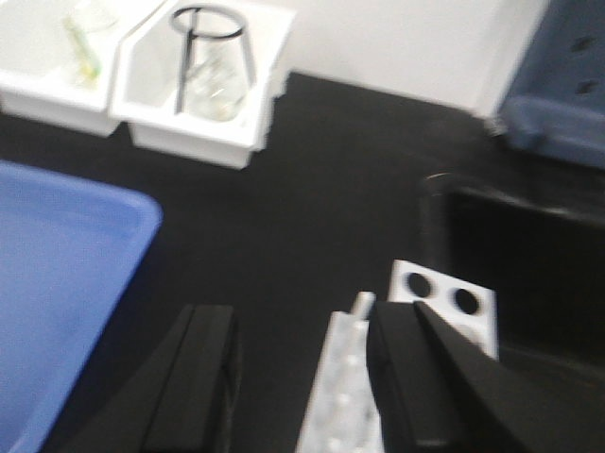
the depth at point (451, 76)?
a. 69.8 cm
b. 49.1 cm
a
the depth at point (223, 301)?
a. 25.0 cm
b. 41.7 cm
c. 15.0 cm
b
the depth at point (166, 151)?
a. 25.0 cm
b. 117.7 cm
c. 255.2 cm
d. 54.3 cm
d
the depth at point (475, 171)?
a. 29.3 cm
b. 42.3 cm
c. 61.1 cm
c
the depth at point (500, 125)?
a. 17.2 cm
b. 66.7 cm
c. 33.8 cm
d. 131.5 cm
b
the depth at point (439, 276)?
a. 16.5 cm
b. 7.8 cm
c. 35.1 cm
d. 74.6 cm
c
